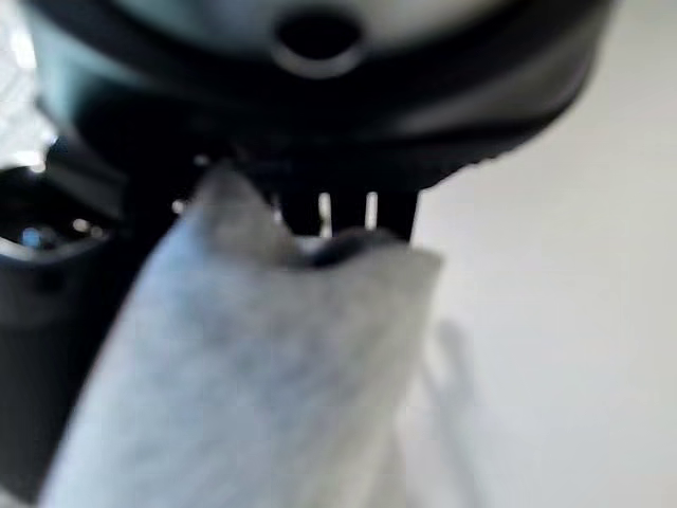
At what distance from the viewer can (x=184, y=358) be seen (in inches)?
2.42

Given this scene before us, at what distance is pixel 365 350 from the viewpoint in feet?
0.239

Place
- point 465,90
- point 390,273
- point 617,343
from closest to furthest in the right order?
point 465,90 → point 390,273 → point 617,343

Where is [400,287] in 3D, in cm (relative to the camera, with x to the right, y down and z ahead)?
(1.5, 0.5, 7.8)

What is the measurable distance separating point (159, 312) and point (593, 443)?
15.79 inches

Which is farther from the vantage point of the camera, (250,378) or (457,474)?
(457,474)

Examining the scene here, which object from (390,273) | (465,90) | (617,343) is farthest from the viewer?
(617,343)

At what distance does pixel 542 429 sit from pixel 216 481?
379mm

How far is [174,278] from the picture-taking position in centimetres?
6.0

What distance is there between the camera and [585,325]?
34.7 cm

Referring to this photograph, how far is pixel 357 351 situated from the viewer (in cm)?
7.2

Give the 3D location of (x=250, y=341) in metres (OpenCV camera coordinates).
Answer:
(-0.018, 0.015, 0.064)

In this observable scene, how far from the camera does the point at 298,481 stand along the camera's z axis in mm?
68

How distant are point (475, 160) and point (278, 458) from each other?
2.88 inches

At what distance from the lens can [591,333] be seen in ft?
1.119

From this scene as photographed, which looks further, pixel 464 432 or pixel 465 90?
pixel 464 432

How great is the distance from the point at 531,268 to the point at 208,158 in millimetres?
432

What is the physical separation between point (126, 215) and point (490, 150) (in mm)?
71

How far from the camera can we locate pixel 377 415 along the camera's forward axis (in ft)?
0.248

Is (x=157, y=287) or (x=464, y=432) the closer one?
(x=157, y=287)

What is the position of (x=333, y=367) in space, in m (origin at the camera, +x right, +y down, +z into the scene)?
(-0.001, 0.022, 0.070)

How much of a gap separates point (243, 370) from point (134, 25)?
58 millimetres

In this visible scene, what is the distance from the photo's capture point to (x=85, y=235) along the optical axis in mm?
71
